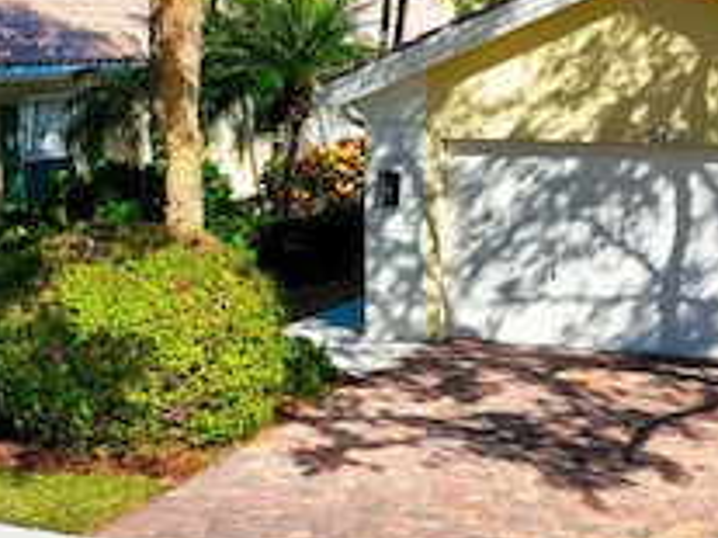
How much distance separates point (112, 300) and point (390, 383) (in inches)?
137

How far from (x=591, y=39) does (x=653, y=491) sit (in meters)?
5.95

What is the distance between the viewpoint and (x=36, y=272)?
14.0 meters

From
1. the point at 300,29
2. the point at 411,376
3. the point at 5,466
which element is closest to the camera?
the point at 5,466

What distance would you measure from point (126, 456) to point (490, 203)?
576 cm

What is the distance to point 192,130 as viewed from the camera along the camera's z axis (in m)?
15.2

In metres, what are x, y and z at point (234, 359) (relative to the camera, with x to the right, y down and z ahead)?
(-1.01, 0.74, 13.70)

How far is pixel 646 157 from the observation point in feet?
55.5

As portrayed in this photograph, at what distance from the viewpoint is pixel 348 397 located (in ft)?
50.5

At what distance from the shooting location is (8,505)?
1219 centimetres

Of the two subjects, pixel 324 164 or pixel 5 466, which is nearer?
pixel 5 466

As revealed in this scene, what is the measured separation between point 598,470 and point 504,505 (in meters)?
1.19

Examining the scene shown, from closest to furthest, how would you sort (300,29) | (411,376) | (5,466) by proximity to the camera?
(5,466) < (411,376) < (300,29)

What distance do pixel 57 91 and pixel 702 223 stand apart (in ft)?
31.5

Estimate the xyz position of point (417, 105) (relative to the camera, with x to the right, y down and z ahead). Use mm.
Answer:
(623, -1693, 17425)

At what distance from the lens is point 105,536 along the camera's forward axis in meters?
11.5

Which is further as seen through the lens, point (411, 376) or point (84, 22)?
point (84, 22)

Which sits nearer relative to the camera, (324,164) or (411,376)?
(411,376)

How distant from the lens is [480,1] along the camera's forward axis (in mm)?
26000

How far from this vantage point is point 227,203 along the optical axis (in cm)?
2128

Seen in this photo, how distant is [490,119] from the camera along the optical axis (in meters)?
17.3

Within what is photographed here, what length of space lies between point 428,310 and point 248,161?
987 cm

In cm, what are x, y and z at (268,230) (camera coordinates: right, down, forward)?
(-109, -46, 2055)
